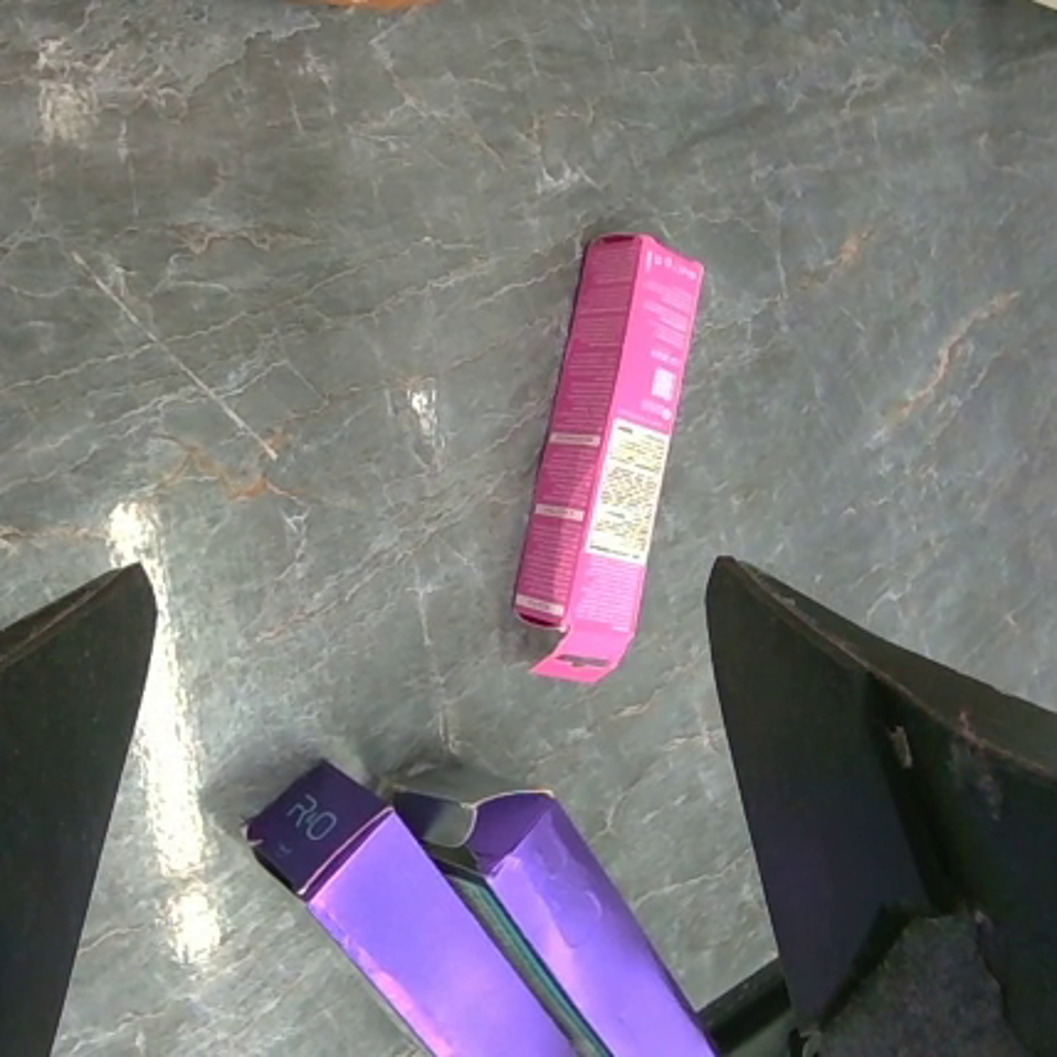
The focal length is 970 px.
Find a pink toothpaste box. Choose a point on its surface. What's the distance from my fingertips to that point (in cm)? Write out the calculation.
Where the fingertips would meet: at (428, 589), depth: about 14.9 cm
Pink toothpaste box: at (603, 463), depth: about 37.8 cm
Forward = object depth - fingertip depth = 37.8 - 14.9 = 22.9 cm
Right of the fingertips: about 6.6 cm
Down from the fingertips: about -2.0 cm
Total distance = sqrt(forward^2 + right^2 + down^2) = sqrt(22.9^2 + 6.6^2 + (-2.0)^2) = 23.9 cm
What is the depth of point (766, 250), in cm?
47.8
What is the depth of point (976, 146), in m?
0.585
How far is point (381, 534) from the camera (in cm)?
36.1
